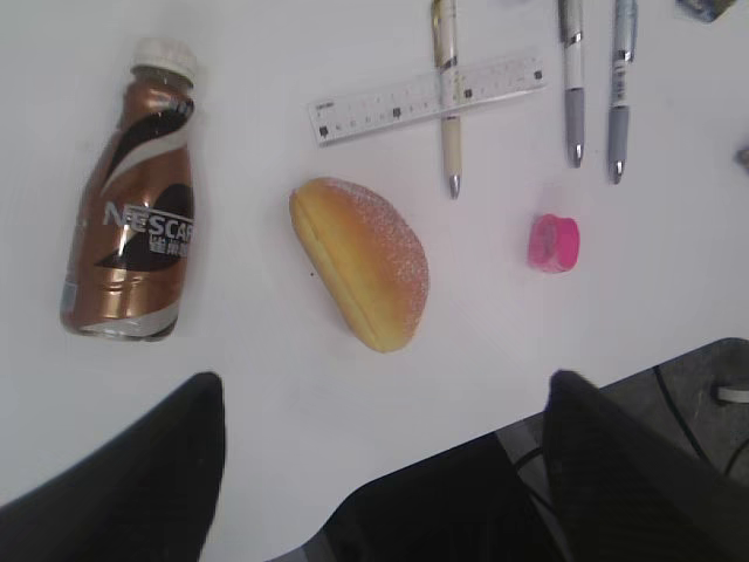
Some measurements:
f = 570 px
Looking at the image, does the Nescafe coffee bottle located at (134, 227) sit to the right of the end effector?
no

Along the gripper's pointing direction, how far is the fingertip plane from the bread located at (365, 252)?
20.2cm

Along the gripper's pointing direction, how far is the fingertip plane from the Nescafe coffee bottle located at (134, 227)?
17.7cm

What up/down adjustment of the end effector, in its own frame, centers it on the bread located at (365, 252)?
down: 3.8cm

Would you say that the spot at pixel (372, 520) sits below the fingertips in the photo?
yes

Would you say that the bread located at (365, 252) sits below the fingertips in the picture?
no

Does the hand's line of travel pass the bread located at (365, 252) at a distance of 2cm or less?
no

